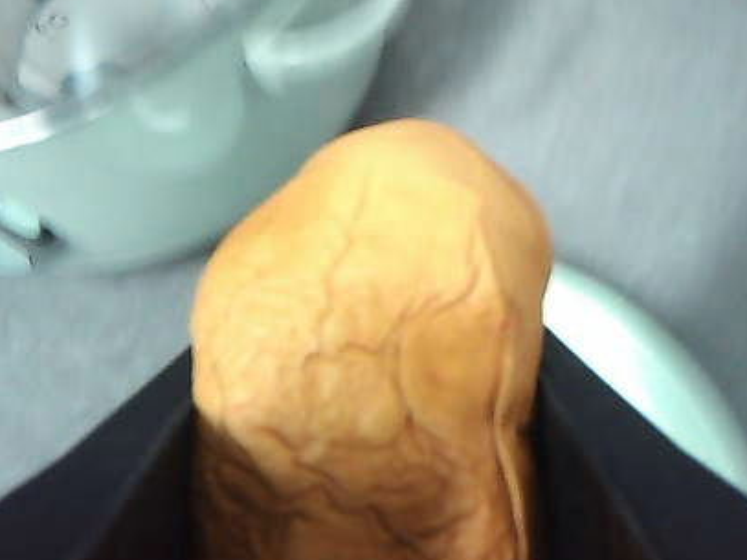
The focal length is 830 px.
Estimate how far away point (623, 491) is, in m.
0.08
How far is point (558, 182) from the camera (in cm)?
35.2
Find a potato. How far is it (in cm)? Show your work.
Position in the image: (367, 313)
Endpoints: (195, 361), (538, 361)
Size in the image = 538 − 195 = 343 px
Physical size ≈ 4.0 cm
Depth = focal length × physical size ÷ size in the image = 830 × 4.0 ÷ 343 = 9.7 cm
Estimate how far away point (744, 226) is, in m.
0.33
